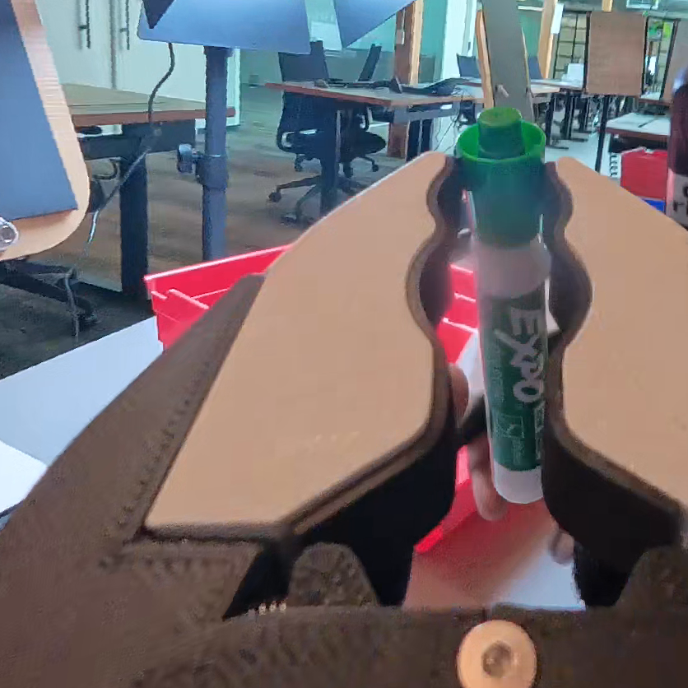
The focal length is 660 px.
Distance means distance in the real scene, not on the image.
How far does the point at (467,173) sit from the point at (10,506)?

425 mm.

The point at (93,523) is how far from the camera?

75 mm.

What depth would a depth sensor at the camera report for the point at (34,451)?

534 mm.

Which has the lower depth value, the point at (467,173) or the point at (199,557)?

The point at (199,557).

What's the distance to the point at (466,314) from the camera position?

591 mm.

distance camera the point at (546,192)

125 mm.

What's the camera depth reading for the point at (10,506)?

478 mm.

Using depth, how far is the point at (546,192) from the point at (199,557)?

90 mm.

